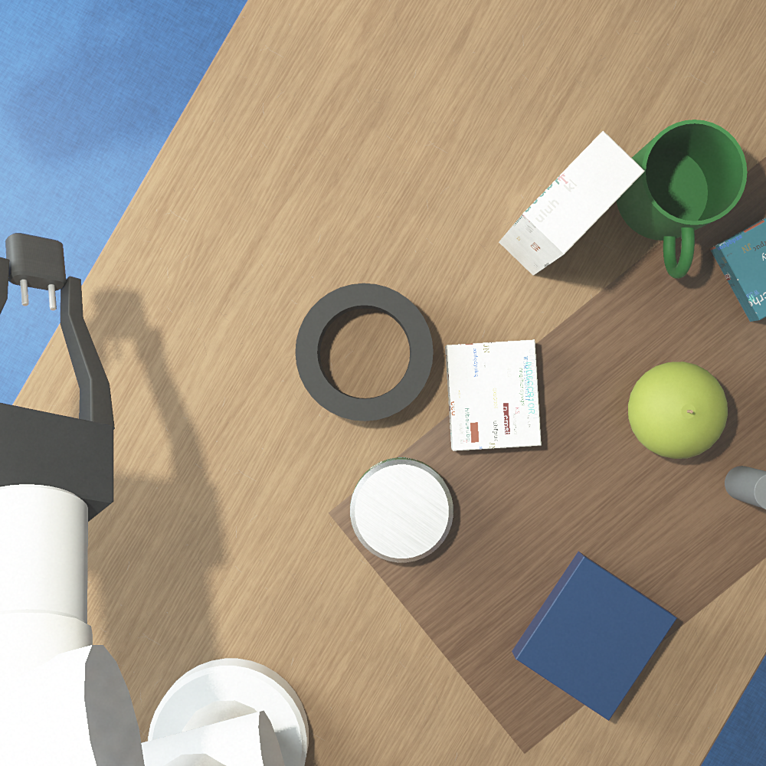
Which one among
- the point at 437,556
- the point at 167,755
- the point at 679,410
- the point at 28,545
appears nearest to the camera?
the point at 28,545

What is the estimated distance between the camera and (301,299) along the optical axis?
1064mm

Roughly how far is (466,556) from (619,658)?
0.492ft

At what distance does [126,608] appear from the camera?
106.5 centimetres

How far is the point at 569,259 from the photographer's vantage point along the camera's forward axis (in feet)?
3.49

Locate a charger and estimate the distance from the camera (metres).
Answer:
(36, 265), 0.813 metres

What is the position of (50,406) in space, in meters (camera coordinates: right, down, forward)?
(-0.281, 0.020, 1.064)

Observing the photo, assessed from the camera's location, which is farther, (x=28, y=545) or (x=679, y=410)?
(x=679, y=410)

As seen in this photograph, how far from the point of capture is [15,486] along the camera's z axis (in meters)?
0.71

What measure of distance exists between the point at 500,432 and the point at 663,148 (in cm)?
27.7

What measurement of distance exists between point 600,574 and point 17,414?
1.675 feet

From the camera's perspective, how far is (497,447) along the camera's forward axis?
103.3cm

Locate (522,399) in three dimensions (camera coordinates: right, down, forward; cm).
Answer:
(11.5, 1.4, 103.3)

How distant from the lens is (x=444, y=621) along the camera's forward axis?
3.492ft

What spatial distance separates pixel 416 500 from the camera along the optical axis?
1.03 meters

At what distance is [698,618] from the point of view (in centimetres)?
106.5

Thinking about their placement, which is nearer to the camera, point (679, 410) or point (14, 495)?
point (14, 495)

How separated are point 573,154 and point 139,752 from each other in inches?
24.12
